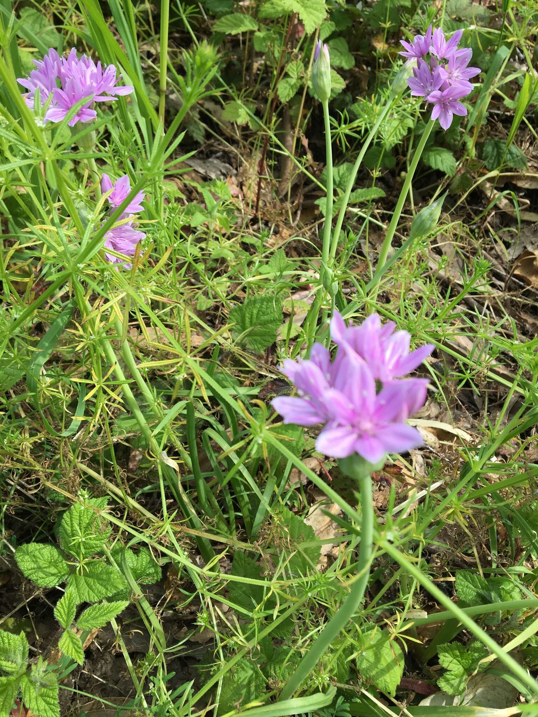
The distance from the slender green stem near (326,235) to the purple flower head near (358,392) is 14.7 cm.
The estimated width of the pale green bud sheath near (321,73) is 0.9 cm.
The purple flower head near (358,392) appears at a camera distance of 22.8 cm.
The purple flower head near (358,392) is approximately 4.8 cm in width.
